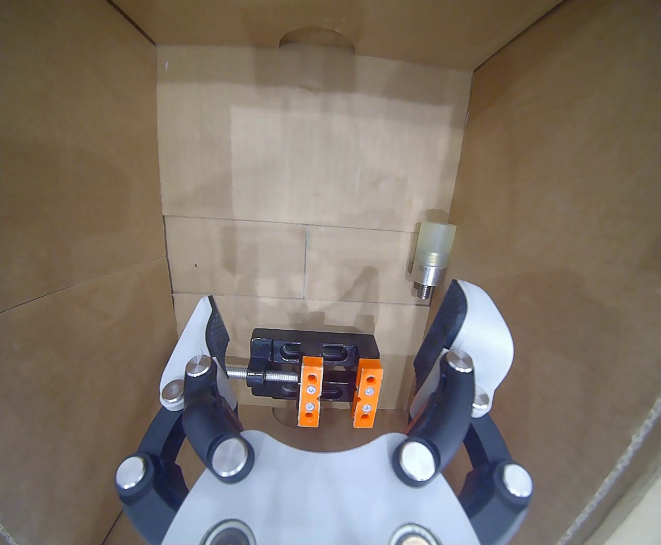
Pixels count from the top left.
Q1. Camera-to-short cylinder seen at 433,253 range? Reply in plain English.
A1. Somewhere near 0.184 metres.

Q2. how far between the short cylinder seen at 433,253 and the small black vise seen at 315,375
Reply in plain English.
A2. ~0.122 metres

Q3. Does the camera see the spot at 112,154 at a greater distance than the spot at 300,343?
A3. No.

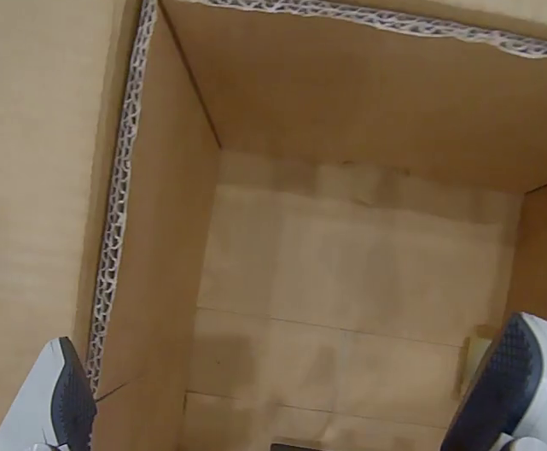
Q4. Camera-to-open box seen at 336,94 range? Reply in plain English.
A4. Somewhere near 0.205 metres.

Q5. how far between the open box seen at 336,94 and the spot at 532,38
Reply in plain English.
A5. ~0.082 metres

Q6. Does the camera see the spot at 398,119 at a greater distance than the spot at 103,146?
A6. Yes.

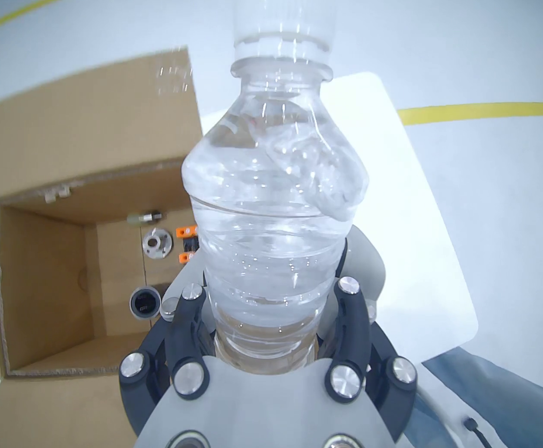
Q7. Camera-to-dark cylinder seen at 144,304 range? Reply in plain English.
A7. Somewhere near 0.346 metres.

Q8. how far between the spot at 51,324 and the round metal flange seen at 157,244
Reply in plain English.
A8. ~0.183 metres

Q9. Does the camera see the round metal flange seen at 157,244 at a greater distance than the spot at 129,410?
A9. Yes.

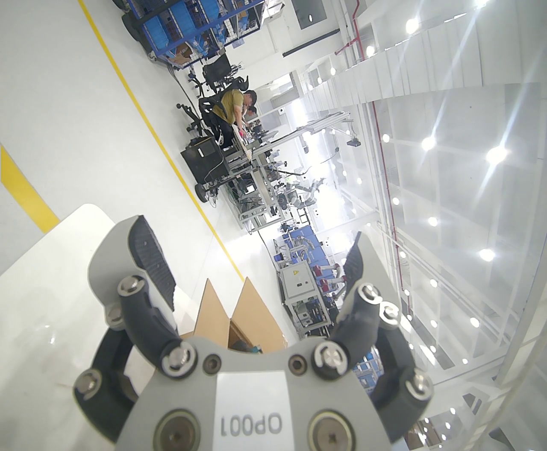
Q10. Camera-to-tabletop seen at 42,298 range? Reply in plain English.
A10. Somewhere near 0.260 metres.

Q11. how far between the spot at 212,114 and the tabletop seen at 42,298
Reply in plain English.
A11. ~3.385 metres

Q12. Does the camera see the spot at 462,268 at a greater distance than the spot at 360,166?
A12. No.

